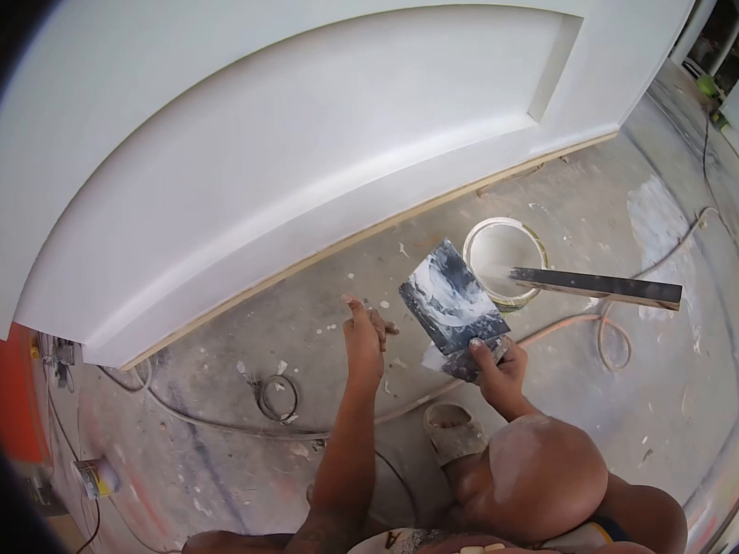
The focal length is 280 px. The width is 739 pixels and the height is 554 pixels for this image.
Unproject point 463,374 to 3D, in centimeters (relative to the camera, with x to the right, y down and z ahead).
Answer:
(13.3, 14.2, 37.8)

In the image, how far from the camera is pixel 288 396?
61.1 centimetres

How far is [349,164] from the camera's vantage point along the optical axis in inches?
18.87

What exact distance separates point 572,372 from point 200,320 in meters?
0.927

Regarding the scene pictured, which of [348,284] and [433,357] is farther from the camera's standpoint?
[348,284]

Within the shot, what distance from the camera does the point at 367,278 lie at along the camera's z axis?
68.5 cm

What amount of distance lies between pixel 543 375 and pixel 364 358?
1.527ft

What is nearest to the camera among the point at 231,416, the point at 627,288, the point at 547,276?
the point at 627,288

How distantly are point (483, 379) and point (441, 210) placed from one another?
50.1 centimetres

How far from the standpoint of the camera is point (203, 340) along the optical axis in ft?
2.199

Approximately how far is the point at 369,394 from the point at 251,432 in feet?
1.303

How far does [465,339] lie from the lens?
368mm

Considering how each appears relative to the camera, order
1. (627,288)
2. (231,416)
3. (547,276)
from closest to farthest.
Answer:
(627,288) → (547,276) → (231,416)

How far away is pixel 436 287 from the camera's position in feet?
1.235

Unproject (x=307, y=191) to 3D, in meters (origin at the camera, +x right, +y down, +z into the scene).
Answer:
(-0.112, -0.150, 0.478)

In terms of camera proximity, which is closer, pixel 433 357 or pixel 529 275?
pixel 433 357

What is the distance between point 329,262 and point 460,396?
1.447ft

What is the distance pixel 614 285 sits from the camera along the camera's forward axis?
29.4 cm

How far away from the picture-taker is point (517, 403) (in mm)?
336

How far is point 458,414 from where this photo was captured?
536 millimetres

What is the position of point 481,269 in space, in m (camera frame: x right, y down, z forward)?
(0.230, -0.016, 0.553)

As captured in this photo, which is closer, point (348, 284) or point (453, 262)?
point (453, 262)

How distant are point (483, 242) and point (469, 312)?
0.280 meters
